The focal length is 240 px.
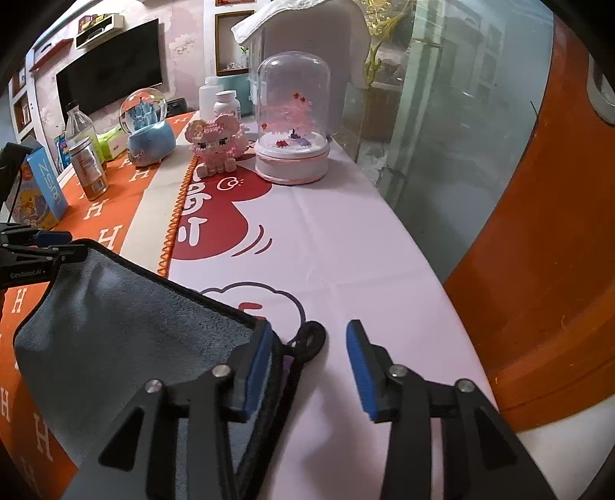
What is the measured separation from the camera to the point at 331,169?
331mm

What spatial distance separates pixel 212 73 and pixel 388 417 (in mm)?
662

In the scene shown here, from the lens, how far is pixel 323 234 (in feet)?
0.789

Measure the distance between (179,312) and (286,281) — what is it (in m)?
0.094

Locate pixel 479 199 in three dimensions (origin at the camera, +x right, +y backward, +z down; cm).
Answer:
(25.0, -26.6, -9.6)

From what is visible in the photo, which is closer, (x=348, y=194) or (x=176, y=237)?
(x=176, y=237)

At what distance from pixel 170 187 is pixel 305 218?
0.697 feet

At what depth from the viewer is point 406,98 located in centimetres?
37.3

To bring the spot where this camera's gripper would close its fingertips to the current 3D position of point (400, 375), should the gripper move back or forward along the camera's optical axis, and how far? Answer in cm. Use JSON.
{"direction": "back", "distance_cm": 5.5}

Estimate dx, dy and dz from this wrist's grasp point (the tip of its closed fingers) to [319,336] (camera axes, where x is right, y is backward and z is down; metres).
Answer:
(0.007, -0.036, 0.015)

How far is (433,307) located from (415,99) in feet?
1.406

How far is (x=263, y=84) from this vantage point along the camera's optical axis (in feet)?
0.746

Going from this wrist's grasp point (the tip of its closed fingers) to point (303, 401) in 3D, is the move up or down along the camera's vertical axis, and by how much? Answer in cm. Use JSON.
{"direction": "down", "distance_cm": 5.5}

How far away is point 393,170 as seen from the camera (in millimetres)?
506

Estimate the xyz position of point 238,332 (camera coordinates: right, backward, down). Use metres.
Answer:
(-0.049, -0.155, 0.048)

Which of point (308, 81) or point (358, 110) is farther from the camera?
point (358, 110)

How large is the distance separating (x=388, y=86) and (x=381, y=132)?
0.407 feet

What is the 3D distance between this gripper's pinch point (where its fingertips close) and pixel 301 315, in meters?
0.053

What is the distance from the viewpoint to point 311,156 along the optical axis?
0.276m

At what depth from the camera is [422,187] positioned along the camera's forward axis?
395 mm

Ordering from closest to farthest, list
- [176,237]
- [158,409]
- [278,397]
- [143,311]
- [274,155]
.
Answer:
[158,409]
[278,397]
[143,311]
[176,237]
[274,155]

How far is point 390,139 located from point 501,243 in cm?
43.0

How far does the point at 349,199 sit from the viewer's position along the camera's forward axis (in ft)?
0.929

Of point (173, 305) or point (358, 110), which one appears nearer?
point (173, 305)

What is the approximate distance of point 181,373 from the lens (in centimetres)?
13.3

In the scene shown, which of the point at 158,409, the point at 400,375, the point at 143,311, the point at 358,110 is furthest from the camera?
the point at 358,110

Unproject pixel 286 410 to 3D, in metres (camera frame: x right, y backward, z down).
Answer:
(-0.014, -0.129, 0.093)
